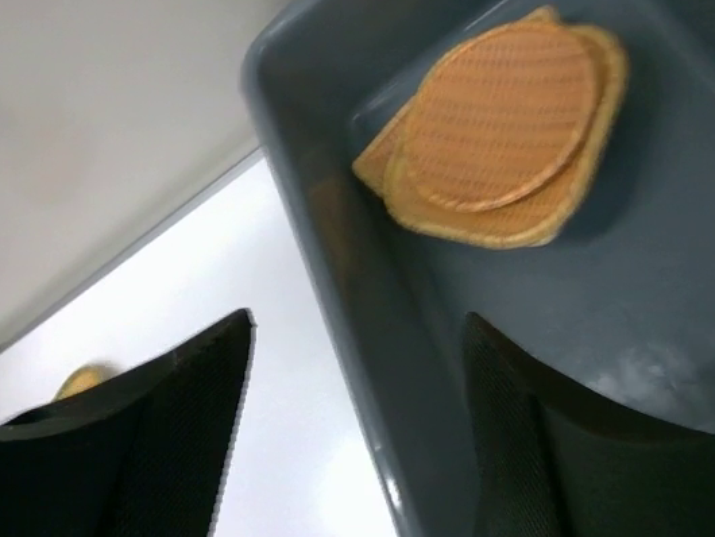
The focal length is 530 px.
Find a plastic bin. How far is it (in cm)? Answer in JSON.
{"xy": [659, 304], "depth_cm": 41.2}
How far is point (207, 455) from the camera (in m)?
0.112
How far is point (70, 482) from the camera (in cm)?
6.3
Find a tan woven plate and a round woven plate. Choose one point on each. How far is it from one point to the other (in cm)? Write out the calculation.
Tan woven plate: at (528, 223), depth ≈ 40.7 cm
Round woven plate: at (503, 108), depth ≈ 45.5 cm
Offset in the image plane ≈ 10.2 cm
Depth offset = 45.5 - 40.7 = 4.8 cm
Total distance = sqrt(offset in the image plane^2 + depth offset^2) = sqrt(10.2^2 + 4.8^2) = 11.3 cm
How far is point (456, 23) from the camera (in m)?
0.542
